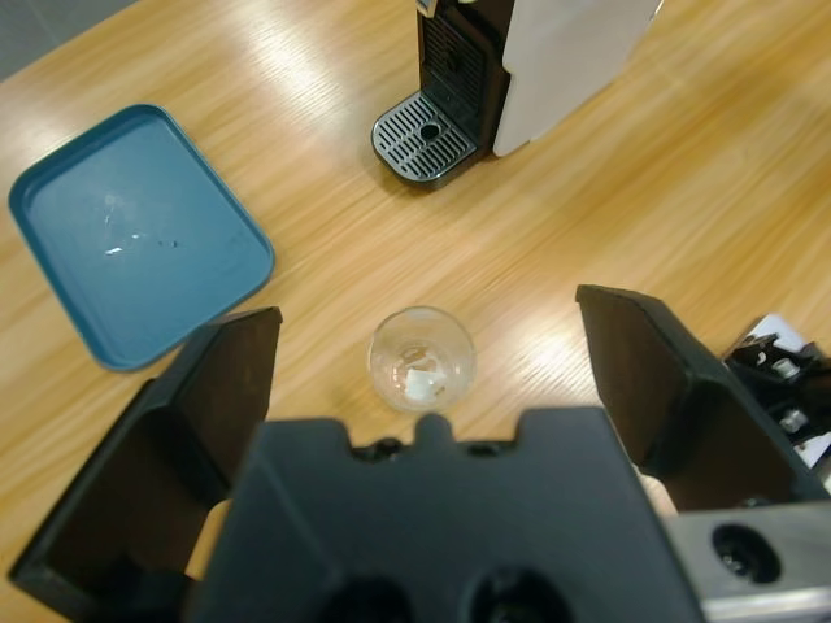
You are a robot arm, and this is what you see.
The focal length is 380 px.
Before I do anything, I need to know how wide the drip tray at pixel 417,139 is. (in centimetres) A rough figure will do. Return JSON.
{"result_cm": 9}
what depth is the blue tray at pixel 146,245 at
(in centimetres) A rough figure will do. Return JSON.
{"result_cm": 35}
